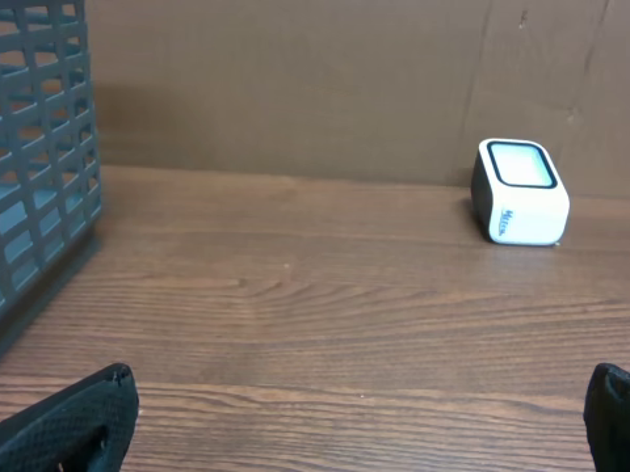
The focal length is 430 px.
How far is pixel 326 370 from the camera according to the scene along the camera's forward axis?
0.313 metres

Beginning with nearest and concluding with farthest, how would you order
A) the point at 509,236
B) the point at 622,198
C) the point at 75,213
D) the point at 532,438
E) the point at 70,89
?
1. the point at 532,438
2. the point at 70,89
3. the point at 75,213
4. the point at 509,236
5. the point at 622,198

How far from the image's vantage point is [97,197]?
423 mm

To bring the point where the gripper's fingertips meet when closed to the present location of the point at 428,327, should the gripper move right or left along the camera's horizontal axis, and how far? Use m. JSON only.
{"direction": "right", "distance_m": 0.088}

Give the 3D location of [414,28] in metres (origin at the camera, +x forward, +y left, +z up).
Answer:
(0.523, -0.124, 0.260)

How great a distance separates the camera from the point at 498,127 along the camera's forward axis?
1.873 feet

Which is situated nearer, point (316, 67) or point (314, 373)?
point (314, 373)

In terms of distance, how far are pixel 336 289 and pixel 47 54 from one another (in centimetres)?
29.6

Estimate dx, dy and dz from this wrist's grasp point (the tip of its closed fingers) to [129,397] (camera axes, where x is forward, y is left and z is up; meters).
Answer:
(0.003, 0.049, -0.002)

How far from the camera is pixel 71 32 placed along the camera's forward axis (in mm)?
343

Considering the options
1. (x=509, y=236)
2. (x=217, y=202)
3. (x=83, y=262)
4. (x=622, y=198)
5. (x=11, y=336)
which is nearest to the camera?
(x=11, y=336)

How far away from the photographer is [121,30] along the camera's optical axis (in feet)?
1.858

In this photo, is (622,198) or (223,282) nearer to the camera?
(223,282)

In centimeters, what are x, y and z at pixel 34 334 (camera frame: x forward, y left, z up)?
(34.1, 21.1, -7.5)

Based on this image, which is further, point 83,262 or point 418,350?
point 83,262

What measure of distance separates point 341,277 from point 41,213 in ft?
0.809

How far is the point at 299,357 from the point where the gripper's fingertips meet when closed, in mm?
237

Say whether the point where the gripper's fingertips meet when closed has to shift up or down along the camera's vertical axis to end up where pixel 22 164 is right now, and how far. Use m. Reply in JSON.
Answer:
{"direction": "up", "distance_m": 0.082}

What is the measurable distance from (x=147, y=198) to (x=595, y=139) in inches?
23.87

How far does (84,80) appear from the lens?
373 millimetres

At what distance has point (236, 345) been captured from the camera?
0.333 m

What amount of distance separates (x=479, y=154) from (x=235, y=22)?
0.346 metres

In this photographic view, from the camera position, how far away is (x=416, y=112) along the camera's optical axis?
0.574 meters

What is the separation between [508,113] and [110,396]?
595mm

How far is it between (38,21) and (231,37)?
28.4 centimetres

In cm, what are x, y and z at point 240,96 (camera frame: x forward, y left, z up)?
(59.0, 9.9, 19.0)

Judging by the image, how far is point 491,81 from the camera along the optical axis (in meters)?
0.543
